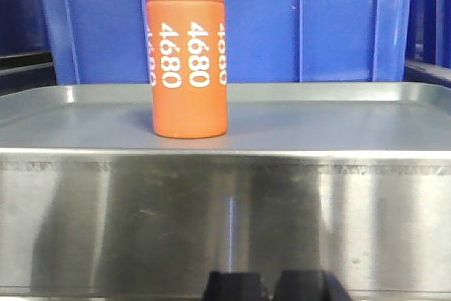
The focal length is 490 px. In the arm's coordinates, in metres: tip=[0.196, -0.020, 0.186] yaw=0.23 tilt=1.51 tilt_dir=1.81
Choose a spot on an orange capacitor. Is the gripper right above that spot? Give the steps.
Orange capacitor: pixel (187, 63)
Spot straight below the gripper: (266, 292)
Error right in the picture ≈ -0.042 m
Error up in the picture ≈ 0.179 m
Picture right, in the arm's axes = (cos(yaw), sin(yaw)) = (cos(0.23), sin(0.23)) = (0.974, 0.228)
Picture up, in the arm's axes = (-sin(yaw), cos(yaw)) = (-0.228, 0.974)
Move = error right × picture right + error up × picture up = -0.042 × (0.974, 0.228) + 0.179 × (-0.228, 0.974) = (-0.082, 0.165) m
Target = tip + move = (0.196, -0.020) + (-0.082, 0.165) = (0.114, 0.145) m
Distance to move = √((-0.082)² + 0.165²) = 0.184 m
Lined up (within 0.02 m)? 0.184 ≥ 0.02, so no
